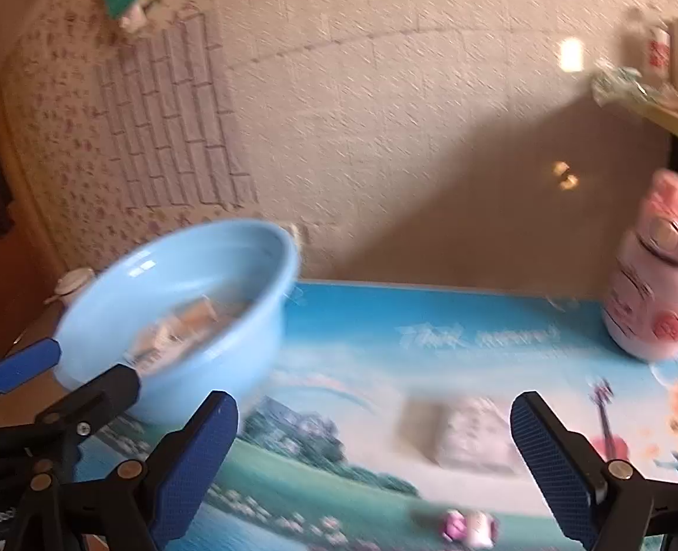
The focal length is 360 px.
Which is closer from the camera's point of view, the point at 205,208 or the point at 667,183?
the point at 667,183

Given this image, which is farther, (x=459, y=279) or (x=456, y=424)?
(x=459, y=279)

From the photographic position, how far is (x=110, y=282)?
1.146ft

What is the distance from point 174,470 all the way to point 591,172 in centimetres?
88.9

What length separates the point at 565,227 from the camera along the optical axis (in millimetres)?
750

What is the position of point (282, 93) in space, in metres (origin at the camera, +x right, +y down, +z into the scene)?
(-0.149, -0.452, 0.811)

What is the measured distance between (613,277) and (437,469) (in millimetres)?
230

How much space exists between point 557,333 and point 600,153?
0.596 metres

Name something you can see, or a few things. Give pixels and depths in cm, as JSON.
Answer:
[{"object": "flat white packet", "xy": [467, 438], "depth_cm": 20.8}]

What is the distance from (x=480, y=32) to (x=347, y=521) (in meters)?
0.820

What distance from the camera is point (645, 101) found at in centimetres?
33.0

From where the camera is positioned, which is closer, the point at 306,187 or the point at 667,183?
the point at 667,183

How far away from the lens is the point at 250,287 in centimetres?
39.1

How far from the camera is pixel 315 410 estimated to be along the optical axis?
27.5 cm

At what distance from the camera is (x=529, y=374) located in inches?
10.33

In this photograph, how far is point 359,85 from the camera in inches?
29.26

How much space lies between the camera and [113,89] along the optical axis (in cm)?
94.3

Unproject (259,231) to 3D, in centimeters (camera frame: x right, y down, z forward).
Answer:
(-8.3, -4.6, 36.6)
